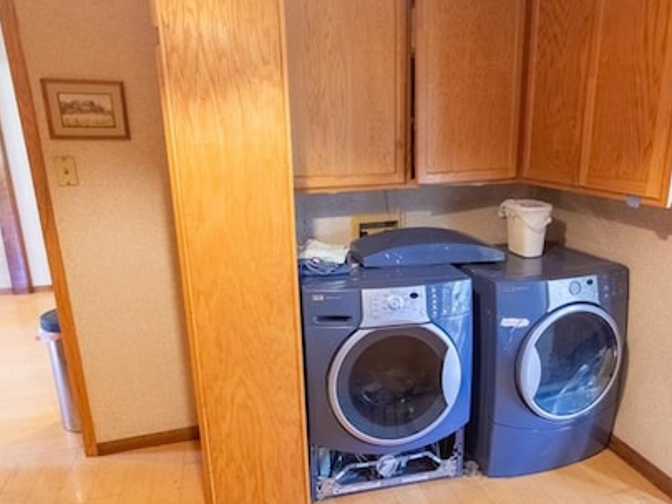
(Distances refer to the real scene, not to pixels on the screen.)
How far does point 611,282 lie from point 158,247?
1838 millimetres

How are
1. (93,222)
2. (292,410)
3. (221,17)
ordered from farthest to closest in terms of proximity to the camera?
(93,222) > (292,410) > (221,17)

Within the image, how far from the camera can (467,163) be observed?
207 centimetres

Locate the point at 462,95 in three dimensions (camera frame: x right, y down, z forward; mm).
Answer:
(493, -604, 2000)

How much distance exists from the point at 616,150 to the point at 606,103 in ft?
0.54

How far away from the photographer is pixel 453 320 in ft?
6.05

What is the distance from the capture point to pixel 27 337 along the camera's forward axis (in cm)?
384

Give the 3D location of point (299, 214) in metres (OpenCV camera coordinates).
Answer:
(-0.15, -0.16, 2.32)

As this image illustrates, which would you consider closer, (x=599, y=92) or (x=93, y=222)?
(x=599, y=92)

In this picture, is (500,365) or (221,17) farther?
(500,365)

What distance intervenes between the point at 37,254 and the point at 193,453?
335 centimetres

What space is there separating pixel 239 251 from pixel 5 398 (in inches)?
84.6

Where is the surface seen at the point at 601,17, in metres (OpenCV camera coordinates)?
(0.89, -0.78, 1.68)

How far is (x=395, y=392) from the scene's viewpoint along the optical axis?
1968 millimetres

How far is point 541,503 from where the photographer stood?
187 centimetres

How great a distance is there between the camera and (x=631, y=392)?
6.66 feet

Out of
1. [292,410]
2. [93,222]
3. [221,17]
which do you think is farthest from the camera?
[93,222]

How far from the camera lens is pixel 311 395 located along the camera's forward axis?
1.82 metres

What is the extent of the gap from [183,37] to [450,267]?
117 cm

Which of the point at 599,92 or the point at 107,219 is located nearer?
the point at 599,92

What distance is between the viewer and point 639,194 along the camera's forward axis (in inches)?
62.5

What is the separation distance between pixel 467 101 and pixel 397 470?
150cm

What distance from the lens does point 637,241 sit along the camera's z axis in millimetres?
1940
